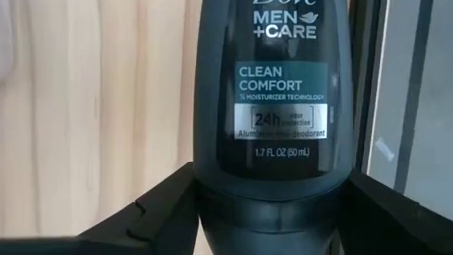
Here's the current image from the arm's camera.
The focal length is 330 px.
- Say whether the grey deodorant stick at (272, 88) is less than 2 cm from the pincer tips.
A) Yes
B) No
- B
